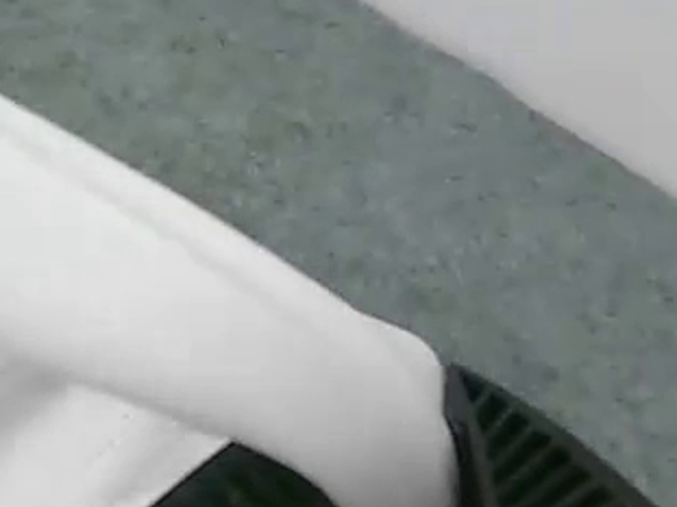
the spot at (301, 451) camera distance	11.4 centimetres.
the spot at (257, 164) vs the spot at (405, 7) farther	The spot at (405, 7).
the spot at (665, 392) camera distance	48.5 centimetres.
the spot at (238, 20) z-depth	48.2 centimetres.
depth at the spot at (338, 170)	46.6 centimetres.
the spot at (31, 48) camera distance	43.3 centimetres.
